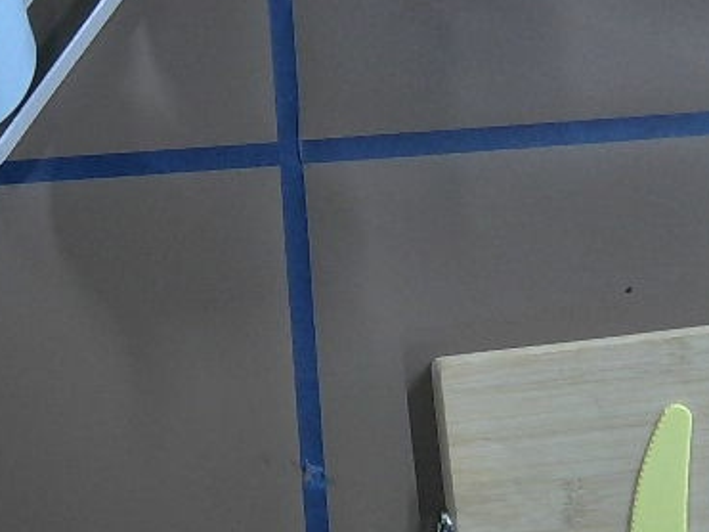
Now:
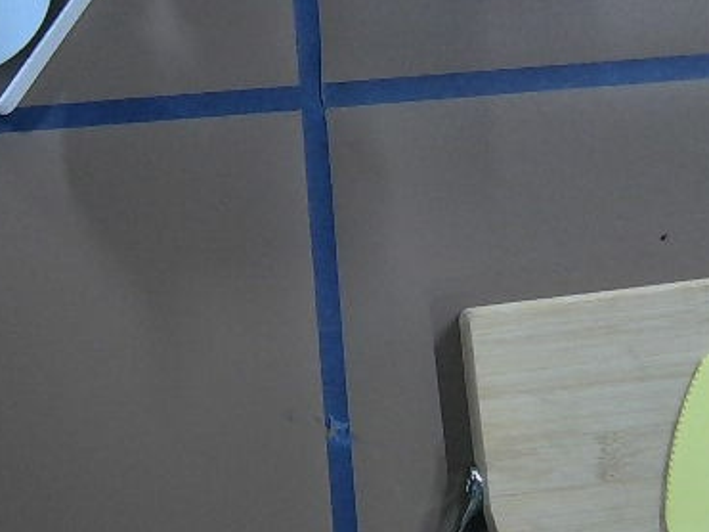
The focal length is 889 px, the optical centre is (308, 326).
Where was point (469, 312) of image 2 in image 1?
[439, 362]
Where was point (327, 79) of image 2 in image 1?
[305, 136]
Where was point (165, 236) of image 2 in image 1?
[147, 286]
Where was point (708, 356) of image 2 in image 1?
[670, 406]
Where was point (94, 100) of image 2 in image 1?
[80, 155]
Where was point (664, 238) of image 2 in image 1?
[629, 290]
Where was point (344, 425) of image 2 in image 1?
[320, 469]
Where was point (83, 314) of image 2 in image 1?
[67, 361]
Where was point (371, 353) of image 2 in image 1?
[346, 399]
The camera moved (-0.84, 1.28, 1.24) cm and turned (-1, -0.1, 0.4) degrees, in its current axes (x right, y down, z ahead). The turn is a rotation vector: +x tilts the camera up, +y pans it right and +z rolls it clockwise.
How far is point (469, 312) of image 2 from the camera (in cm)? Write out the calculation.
Match in image 1: (439, 362)
Lens distortion: small
Without the rotation = (439, 362) rotated by (1, 0.1, -0.4) degrees = (441, 346)
Shift in y = 346 - 312 = 34 px
Pixels from centre = 346 - 326 = 20 px
Depth = (focal length × move down - pixels from centre × move ahead) / shift = (889 × 1.28 - 20 × 1.24) / 34 = (1137.92 - 24.8) / 34 = 1113.12 / 34 = 32.7 cm
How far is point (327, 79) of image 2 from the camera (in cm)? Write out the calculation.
Match in image 1: (305, 136)
Lens distortion: small
Without the rotation = (305, 136) rotated by (1, 0.1, -0.4) degrees = (305, 120)
Shift in y = 120 - 79 = 41 px
Pixels from centre = 120 - 326 = -206 px
Depth = (focal length × move down - pixels from centre × move ahead) / shift = (889 × 1.28 - (-206) × 1.24) / 41 = (1137.92 - (-255.44)) / 41 = 1393.36 / 41 = 34.0 cm
